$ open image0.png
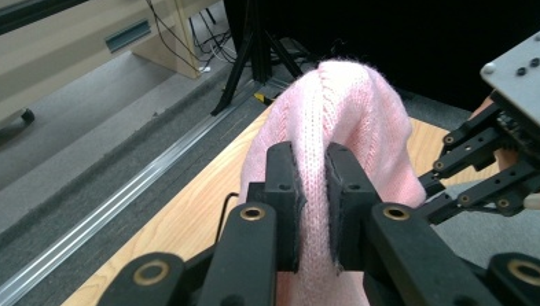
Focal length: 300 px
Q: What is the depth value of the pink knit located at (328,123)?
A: 4.0 inches
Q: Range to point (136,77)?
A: 66.2 inches
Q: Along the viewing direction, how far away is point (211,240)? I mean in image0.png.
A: 16.2 inches
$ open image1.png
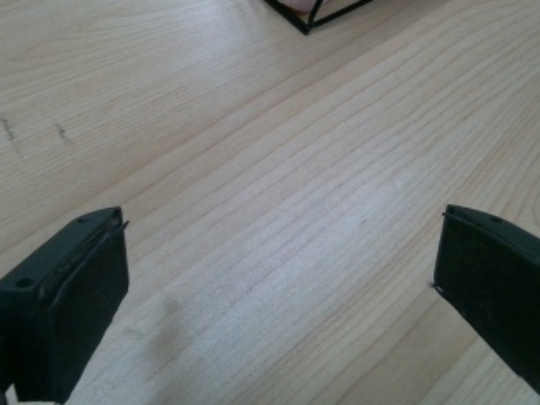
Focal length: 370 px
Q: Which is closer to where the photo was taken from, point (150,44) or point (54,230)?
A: point (54,230)
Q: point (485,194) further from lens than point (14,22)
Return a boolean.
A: false
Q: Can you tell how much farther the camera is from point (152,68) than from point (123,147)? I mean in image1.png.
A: 1.0 inches
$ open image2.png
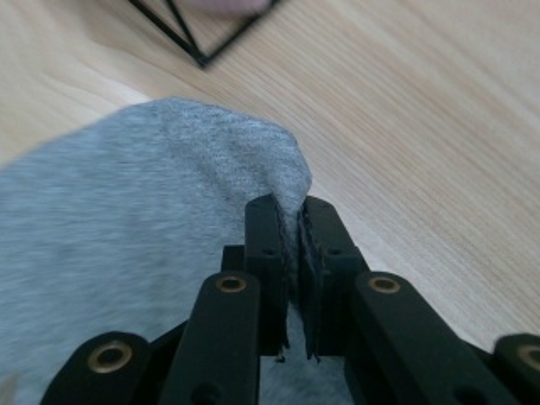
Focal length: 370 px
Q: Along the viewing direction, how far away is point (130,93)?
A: 6.0 inches
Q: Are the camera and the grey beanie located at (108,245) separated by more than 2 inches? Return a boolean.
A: true
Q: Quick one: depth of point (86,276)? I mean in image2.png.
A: 4.6 inches
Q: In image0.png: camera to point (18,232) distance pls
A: 42.8 inches
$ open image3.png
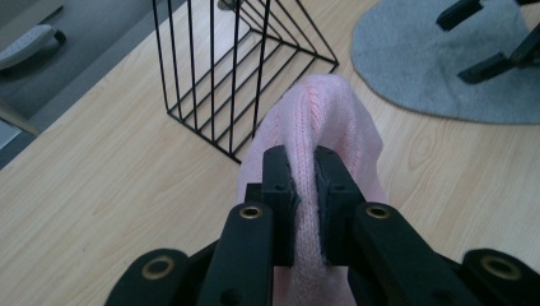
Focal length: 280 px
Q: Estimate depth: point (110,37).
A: 57.9 inches
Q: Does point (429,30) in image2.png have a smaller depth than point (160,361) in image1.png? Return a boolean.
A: false
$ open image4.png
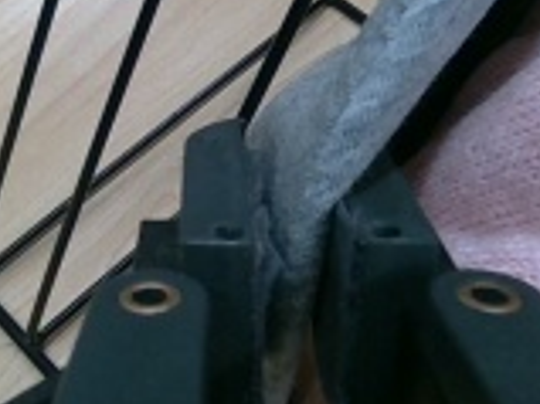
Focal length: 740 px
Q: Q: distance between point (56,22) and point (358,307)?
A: 10.0 inches
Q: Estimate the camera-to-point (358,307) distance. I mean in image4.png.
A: 3.1 inches
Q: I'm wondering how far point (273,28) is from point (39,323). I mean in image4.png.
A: 6.1 inches
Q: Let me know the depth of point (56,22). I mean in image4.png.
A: 11.6 inches
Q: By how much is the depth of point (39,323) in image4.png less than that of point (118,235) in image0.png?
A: 33.5 inches
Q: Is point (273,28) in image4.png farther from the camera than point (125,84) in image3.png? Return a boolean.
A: false
